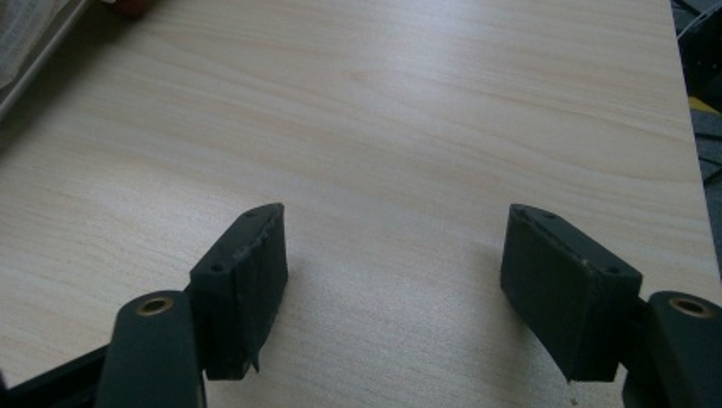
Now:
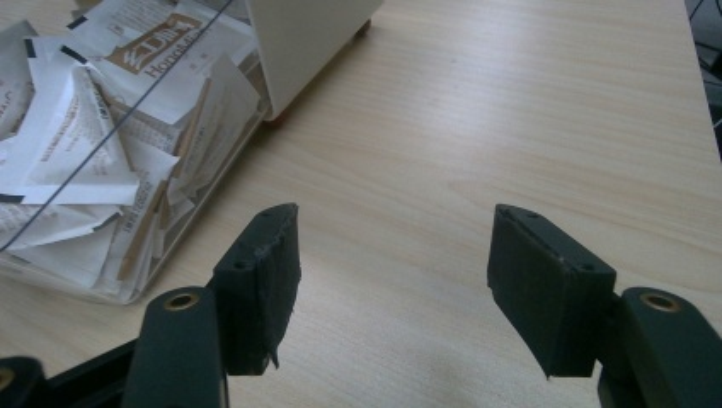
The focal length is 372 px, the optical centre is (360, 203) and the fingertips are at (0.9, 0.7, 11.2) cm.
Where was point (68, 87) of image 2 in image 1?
out of view
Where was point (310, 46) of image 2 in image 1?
out of view
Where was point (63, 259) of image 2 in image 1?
out of view
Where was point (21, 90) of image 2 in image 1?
out of view
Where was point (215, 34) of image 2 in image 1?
out of view
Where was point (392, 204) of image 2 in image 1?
[278, 102]
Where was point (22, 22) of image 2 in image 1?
out of view
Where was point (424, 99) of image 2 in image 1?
out of view
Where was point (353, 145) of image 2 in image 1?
[235, 36]
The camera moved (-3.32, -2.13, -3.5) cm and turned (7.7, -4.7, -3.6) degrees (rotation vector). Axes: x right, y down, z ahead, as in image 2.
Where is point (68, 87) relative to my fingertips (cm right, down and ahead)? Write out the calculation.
Match in image 1: out of view, so can't triangulate
Estimated depth ≈ 15.0 cm
Right of the camera ≈ -11.9 cm
Down from the camera ≈ -4.8 cm
Offset = (right, down, depth) − fingertips = (-11.9, -4.8, 15.0) − (0.9, 0.7, 11.2) = (-12.8, -5.5, 3.8) cm
Would closing now pinch that exact spot? no
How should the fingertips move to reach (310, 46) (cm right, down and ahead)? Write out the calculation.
Match in image 1: out of view, so can't triangulate
Estimated depth ≈ 20.5 cm
Right of the camera = (x − centre x) × depth ÷ focal length = (310 − 360) × 20.5 ÷ 372 = -2.8 cm
Down from the camera = (y − centre y) × depth ÷ focal length = (46 − 203) × 20.5 ÷ 372 = -8.7 cm
Offset = (right, down, depth) − fingertips = (-2.8, -8.7, 20.5) − (0.9, 0.7, 11.2) = (-3.7, -9.4, 9.3) cm
Would closing now pinch that exact spot? no
